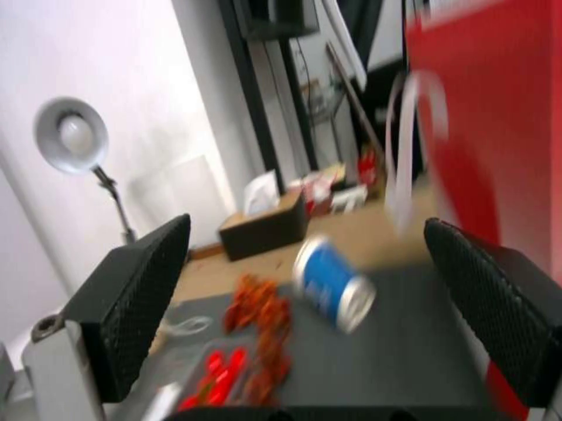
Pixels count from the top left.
the surface at x=191, y=182 observed depth (m): 0.834
distant one of the surface at x=467, y=41, the surface at x=276, y=44: surface at x=276, y=44
the surface at x=518, y=140 depth value (m): 0.168
farther from camera (the surface at x=140, y=90 vs the surface at x=329, y=96): surface at x=329, y=96
the surface at x=276, y=70 camera distance (m): 1.246
distance from the surface at x=329, y=96 to the surface at x=276, y=70 (m): 0.959
